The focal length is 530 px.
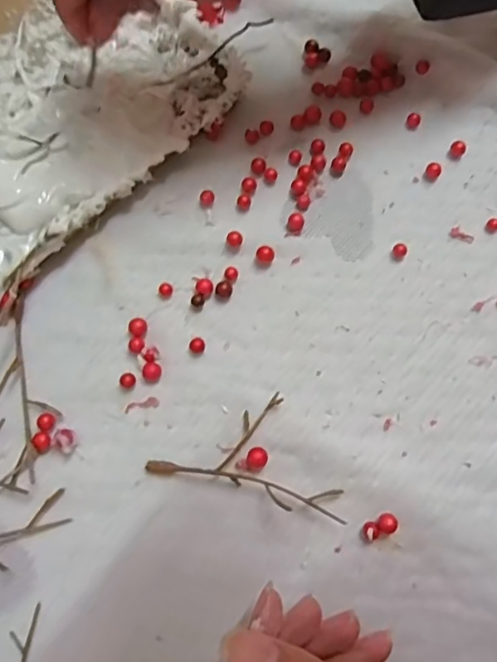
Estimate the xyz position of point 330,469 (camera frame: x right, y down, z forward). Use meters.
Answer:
(0.036, 0.058, 0.235)

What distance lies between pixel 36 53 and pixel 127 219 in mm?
105

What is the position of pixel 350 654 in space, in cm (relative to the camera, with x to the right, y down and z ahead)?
(3.8, 11.8, 20.9)

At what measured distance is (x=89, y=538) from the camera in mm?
235

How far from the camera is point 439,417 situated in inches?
9.40

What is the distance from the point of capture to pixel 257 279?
0.25 meters

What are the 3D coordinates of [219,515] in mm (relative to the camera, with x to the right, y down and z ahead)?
(-12, 76, 235)

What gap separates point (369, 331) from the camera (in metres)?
0.25

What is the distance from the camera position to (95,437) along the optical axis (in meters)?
0.24

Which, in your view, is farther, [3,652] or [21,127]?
[21,127]

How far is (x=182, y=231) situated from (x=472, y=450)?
16.5cm

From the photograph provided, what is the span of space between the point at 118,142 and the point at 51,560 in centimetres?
18.5

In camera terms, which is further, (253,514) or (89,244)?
(89,244)

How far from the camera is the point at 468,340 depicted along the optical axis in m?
0.24

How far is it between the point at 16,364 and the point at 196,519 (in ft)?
0.34

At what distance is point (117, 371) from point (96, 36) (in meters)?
0.14

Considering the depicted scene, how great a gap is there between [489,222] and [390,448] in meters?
0.12

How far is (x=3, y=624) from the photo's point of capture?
0.23 metres

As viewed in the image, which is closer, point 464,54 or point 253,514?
point 253,514

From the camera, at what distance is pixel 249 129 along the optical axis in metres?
0.26

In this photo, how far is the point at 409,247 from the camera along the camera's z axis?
253mm
